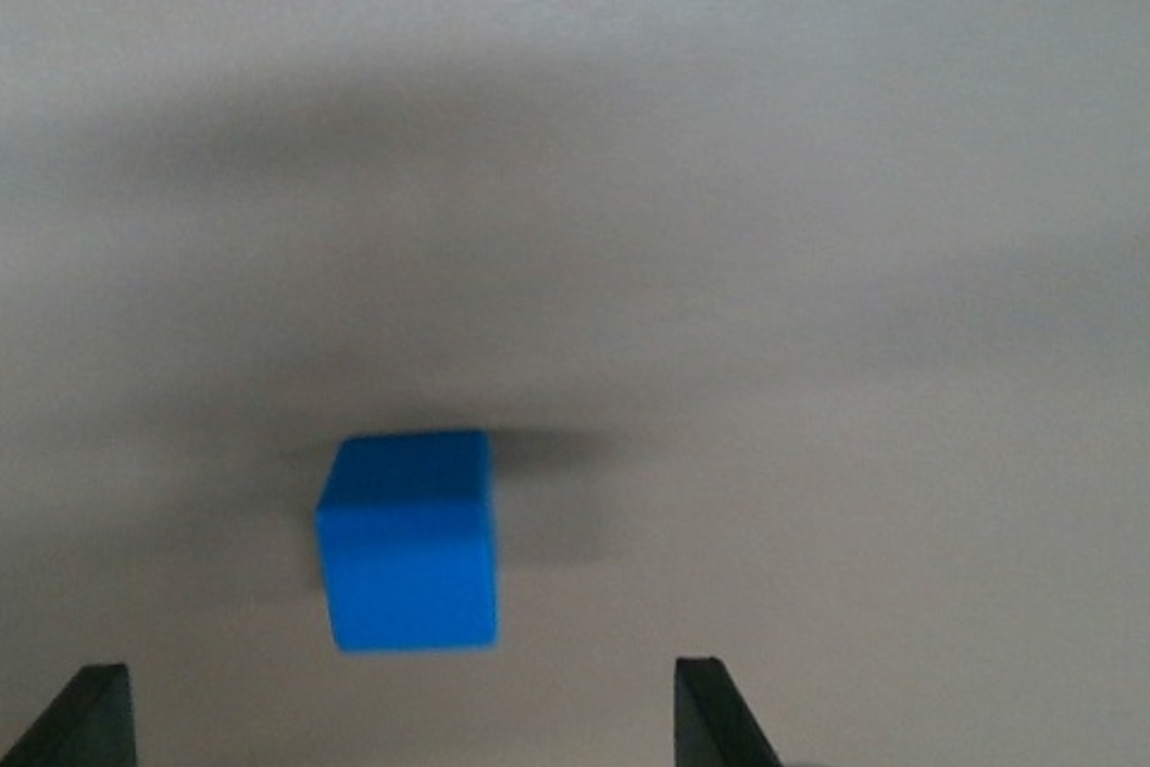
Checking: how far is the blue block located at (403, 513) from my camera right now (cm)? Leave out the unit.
26.3

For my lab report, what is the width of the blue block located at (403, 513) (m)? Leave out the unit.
0.050

